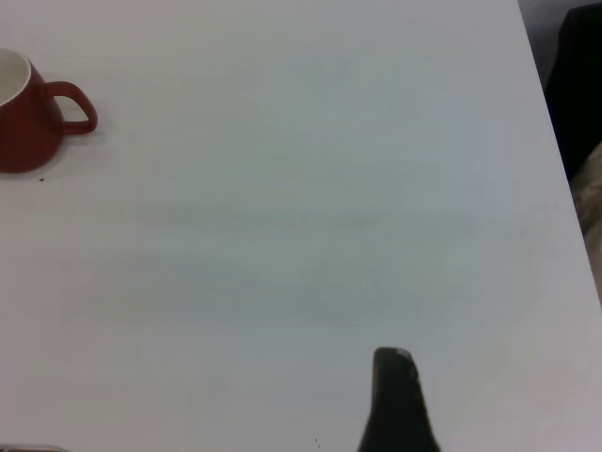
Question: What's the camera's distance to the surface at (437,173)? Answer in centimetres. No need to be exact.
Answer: Close to 56cm.

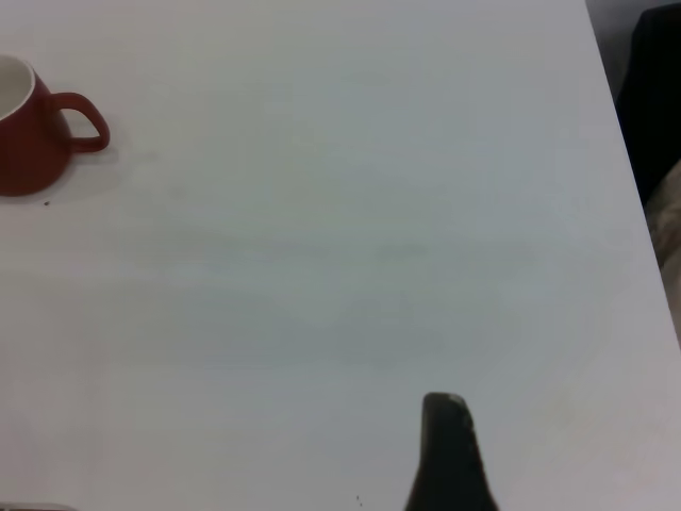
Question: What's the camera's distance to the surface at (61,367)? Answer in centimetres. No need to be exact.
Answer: Close to 48cm.

